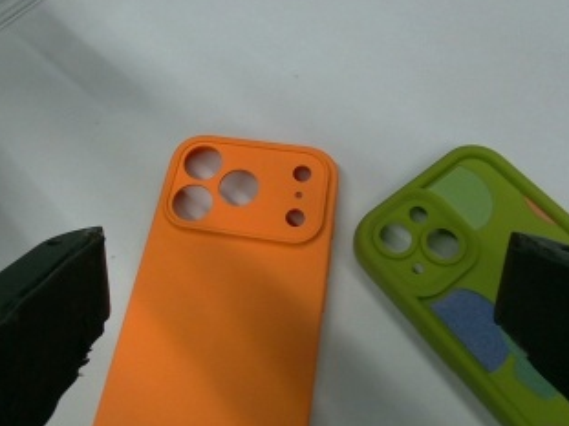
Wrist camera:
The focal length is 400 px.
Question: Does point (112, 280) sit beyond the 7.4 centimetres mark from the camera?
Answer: Yes

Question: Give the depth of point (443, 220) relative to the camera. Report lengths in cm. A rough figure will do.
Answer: Approximately 16 centimetres

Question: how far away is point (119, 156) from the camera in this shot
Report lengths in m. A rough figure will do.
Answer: Approximately 0.19 metres

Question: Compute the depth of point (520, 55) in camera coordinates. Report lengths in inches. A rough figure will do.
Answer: Approximately 8 inches

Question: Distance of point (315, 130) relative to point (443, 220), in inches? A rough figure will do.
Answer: Approximately 3 inches

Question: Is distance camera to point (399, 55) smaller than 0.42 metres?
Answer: Yes

